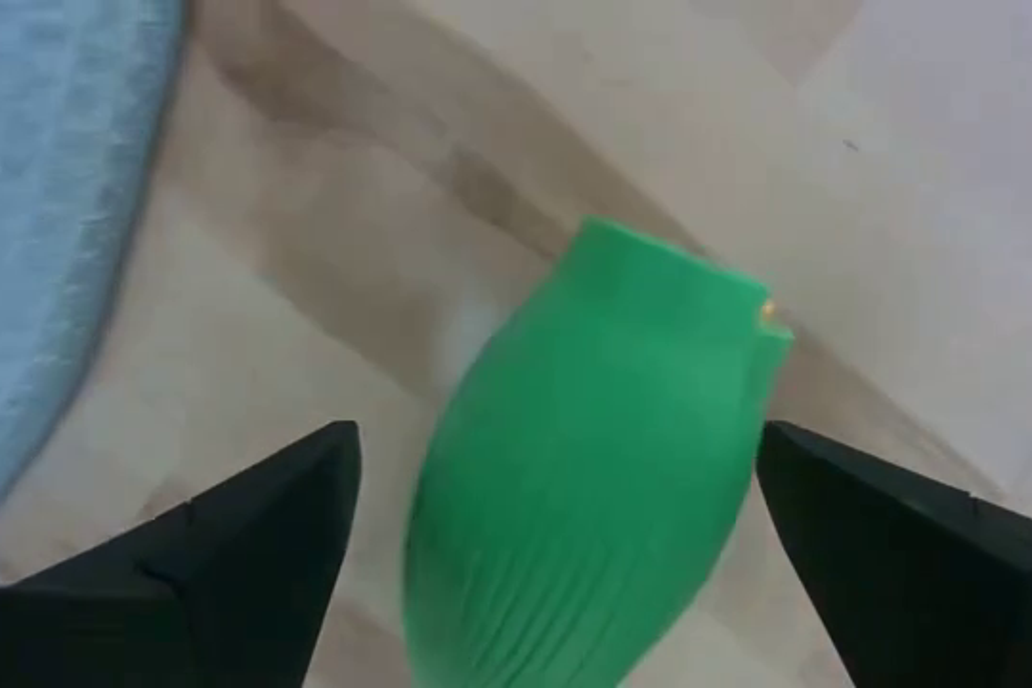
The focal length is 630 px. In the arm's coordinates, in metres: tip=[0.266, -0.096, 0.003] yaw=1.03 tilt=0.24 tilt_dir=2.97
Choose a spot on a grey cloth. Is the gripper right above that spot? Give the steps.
Grey cloth: pixel (39, 73)
Where the gripper would land: (580, 446)
Gap right in the picture: about -0.097 m
Gap up in the picture: about 0.065 m
Picture right, in the arm's axes = (cos(yaw), sin(yaw)) = (cos(1.03), sin(1.03)) = (0.515, 0.857)
Picture up, in the arm's axes = (-sin(yaw), cos(yaw)) = (-0.857, 0.515)
Move = gap right * picture right + gap up * picture up = -0.097 * (0.515, 0.857) + 0.065 * (-0.857, 0.515) = (-0.106, -0.050) m
New position = tip + move = (0.266, -0.096) + (-0.106, -0.050) = (0.160, -0.146) m
Distance to move = sqrt((-0.106)^2 + (-0.050)^2) = 0.117 m
Lined up (within 0.02 m)? 0.117 >= 0.02, so no
